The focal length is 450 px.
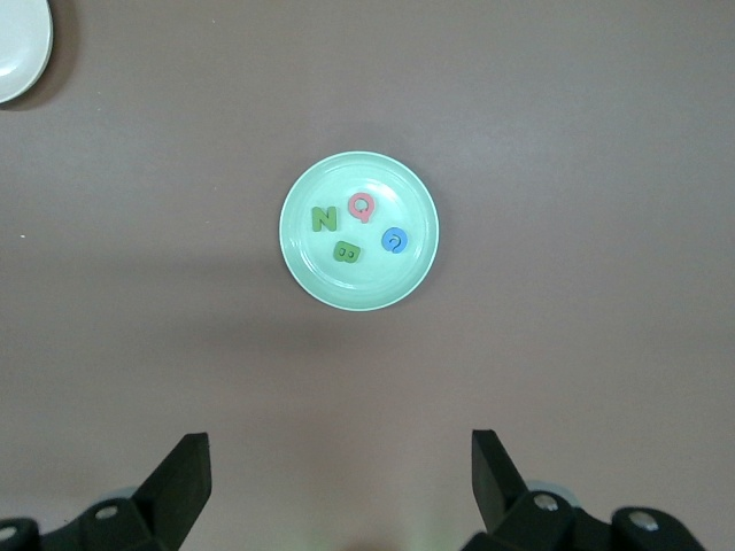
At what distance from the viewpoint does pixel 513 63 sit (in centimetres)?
53.6

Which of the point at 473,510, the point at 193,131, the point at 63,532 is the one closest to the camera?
the point at 63,532

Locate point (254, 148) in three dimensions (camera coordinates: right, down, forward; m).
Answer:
(-0.147, -0.164, 0.563)

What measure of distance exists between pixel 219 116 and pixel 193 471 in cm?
51.6

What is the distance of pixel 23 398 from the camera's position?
2.077ft

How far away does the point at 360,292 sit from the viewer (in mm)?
579

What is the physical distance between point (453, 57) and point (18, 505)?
2.896ft

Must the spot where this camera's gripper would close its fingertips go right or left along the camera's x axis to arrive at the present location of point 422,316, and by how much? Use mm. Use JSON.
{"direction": "right", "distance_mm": 80}

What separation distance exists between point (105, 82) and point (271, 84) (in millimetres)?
212

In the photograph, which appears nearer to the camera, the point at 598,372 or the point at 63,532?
the point at 63,532

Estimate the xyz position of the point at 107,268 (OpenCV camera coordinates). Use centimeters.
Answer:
(-35.5, -1.3, 59.6)

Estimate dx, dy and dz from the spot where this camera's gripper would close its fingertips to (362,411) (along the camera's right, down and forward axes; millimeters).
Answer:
(0, 127, 456)

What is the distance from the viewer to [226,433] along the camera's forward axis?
0.632m

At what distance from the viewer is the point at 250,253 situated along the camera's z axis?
58.6 cm

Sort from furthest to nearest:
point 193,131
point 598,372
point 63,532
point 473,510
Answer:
1. point 473,510
2. point 598,372
3. point 193,131
4. point 63,532

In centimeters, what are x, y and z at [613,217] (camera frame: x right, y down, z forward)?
(31.1, -7.6, 56.3)

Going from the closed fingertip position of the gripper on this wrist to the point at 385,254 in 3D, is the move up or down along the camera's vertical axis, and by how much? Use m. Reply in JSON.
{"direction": "up", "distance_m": 0.090}

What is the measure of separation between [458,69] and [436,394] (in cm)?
42.1

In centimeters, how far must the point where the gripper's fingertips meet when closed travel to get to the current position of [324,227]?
43.0

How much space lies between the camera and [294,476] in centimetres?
64.1

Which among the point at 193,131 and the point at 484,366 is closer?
the point at 193,131

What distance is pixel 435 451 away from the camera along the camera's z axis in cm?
62.7

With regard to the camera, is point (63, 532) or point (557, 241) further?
point (557, 241)

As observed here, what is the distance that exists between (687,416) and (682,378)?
57mm

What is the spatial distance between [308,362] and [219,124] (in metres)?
0.331

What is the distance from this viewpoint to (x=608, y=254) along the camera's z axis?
57.1cm

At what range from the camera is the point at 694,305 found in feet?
1.899
